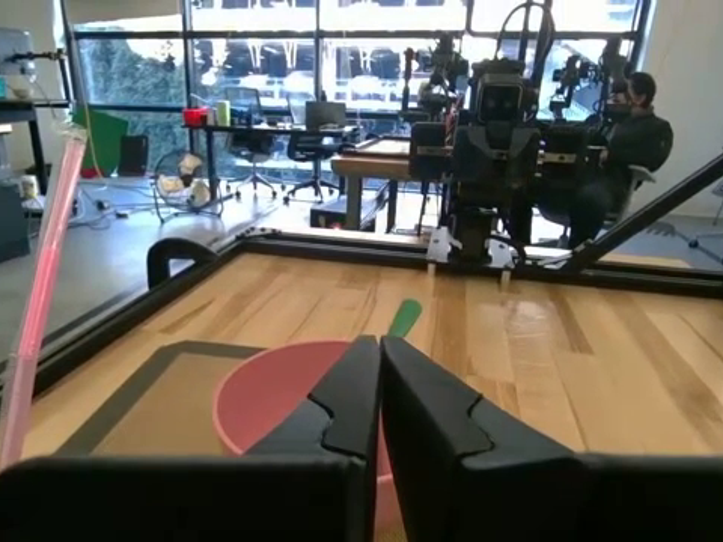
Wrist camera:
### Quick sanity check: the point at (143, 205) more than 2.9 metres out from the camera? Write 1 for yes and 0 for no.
1

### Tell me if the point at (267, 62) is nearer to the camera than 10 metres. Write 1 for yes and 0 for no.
1

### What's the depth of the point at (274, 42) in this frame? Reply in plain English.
About 4.23 metres.

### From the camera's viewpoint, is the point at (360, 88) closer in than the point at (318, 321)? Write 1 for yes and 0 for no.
0

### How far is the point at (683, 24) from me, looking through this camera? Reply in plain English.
Close to 3.63 metres.

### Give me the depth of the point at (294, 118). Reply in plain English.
About 4.36 metres.

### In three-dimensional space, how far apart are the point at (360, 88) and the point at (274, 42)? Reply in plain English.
I'd say 0.86 metres.

